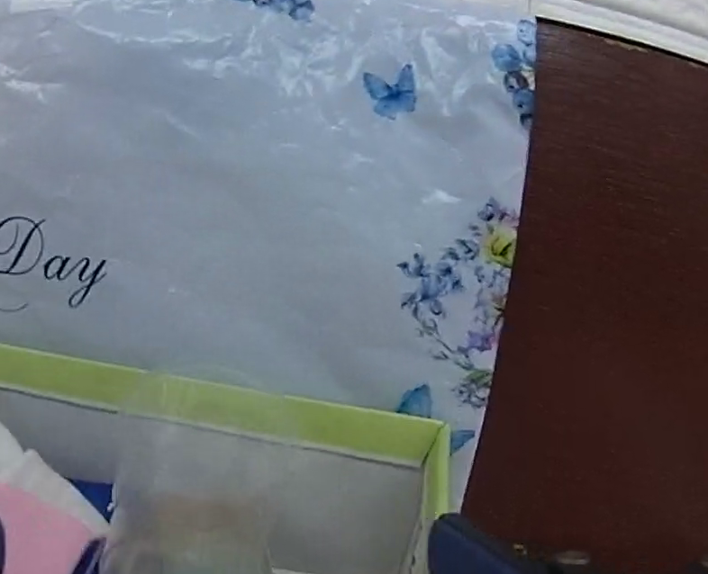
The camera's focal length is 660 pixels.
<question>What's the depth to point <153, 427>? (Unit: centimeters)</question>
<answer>25.3 cm.</answer>
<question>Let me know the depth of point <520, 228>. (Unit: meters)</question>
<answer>0.237 m.</answer>
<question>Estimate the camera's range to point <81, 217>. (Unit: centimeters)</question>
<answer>24.8 cm.</answer>
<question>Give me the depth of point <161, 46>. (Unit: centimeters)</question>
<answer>23.0 cm.</answer>
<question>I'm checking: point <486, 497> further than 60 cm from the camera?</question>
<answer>No.</answer>
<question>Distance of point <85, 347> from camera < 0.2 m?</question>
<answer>No.</answer>
